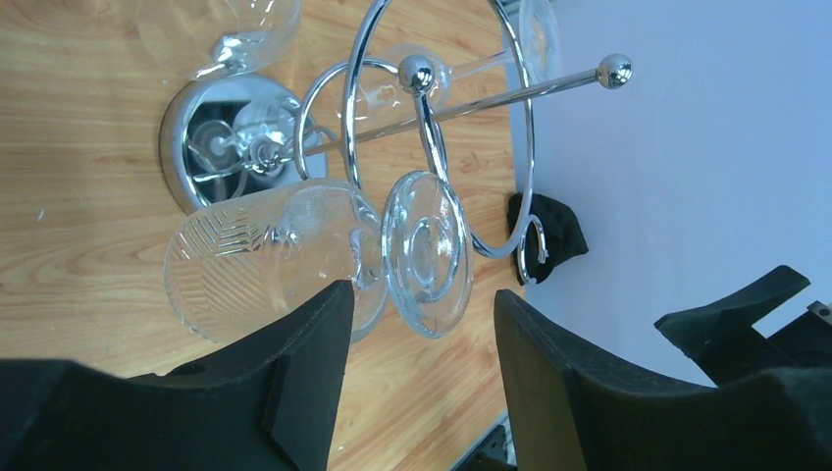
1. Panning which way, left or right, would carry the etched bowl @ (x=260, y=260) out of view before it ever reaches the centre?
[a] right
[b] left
[a]
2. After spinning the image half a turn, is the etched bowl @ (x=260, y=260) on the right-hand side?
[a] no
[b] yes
[b]
